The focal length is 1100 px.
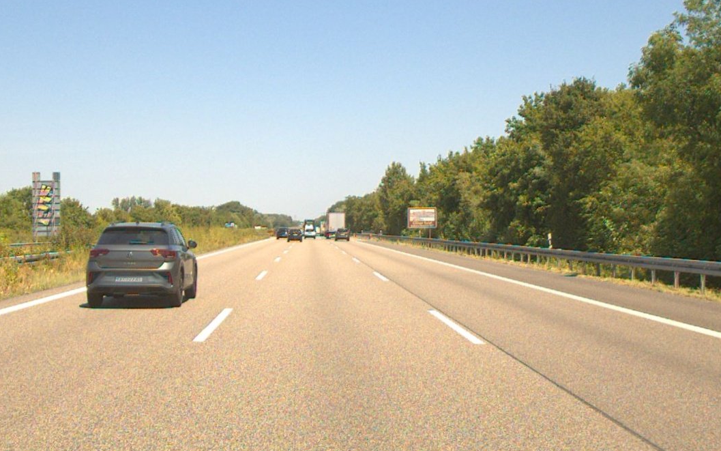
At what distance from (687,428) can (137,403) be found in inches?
179

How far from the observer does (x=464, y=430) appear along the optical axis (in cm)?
844

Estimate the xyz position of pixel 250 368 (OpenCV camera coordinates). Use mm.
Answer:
(-1181, 1468, 11814)

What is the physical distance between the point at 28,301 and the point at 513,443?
16.3 metres

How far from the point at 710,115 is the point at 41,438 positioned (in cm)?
3142

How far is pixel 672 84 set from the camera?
113ft

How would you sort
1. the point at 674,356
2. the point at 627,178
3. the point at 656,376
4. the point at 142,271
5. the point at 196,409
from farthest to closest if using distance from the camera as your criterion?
1. the point at 627,178
2. the point at 142,271
3. the point at 674,356
4. the point at 656,376
5. the point at 196,409

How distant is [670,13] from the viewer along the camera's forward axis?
1391 inches

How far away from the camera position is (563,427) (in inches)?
340

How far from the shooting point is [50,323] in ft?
56.0

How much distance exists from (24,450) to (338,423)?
7.83 feet

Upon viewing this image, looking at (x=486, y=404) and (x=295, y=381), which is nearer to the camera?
(x=486, y=404)

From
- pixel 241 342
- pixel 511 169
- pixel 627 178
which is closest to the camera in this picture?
pixel 241 342

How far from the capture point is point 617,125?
182 feet

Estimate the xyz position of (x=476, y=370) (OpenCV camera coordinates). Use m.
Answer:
(1.25, 1.50, 11.93)

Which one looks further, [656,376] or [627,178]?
[627,178]

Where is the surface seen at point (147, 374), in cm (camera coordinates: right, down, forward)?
(-220, 146, 1134)

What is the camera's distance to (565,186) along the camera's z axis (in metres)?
55.0

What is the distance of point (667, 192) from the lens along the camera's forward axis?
4298 centimetres

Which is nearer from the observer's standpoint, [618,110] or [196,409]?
[196,409]

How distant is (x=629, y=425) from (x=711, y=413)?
42.4 inches

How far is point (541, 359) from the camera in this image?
12.9m

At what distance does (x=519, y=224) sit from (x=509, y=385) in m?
55.2
